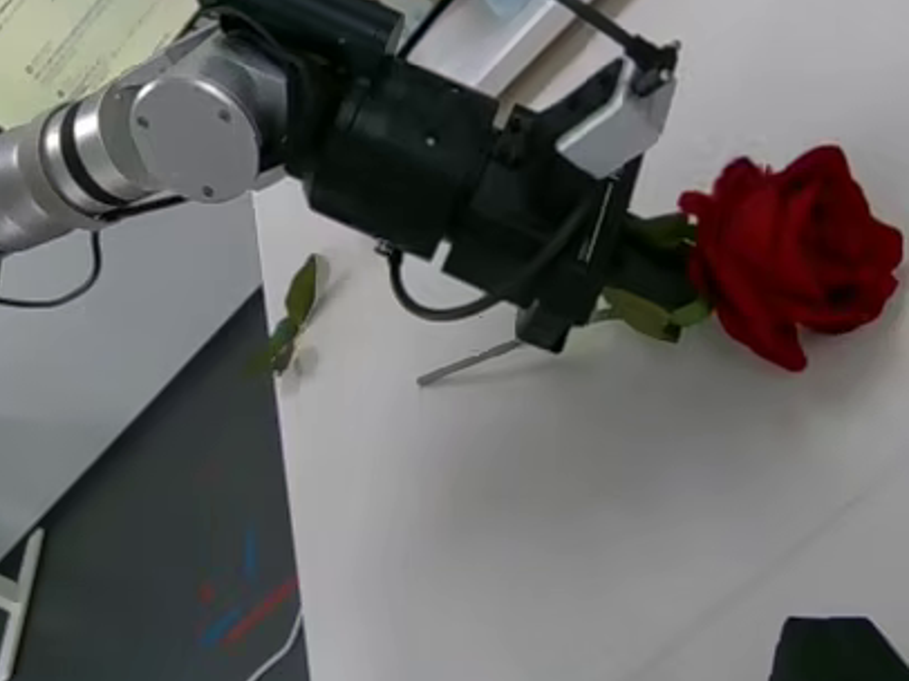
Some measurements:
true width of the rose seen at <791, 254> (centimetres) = 7.8
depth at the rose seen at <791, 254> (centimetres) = 35.7
